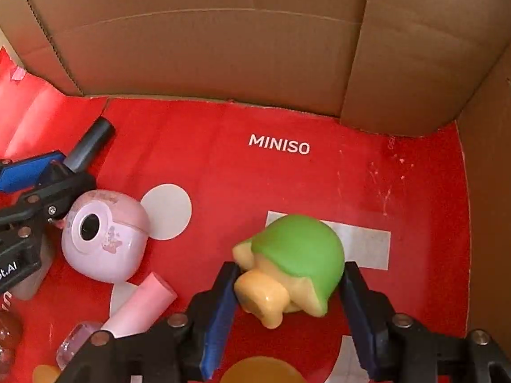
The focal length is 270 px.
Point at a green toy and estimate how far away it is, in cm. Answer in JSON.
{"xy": [293, 261], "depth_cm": 9.7}
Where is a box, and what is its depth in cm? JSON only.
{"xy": [385, 11], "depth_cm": 8.7}
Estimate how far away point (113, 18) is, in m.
0.105
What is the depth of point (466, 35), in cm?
8.3
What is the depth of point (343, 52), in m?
0.114
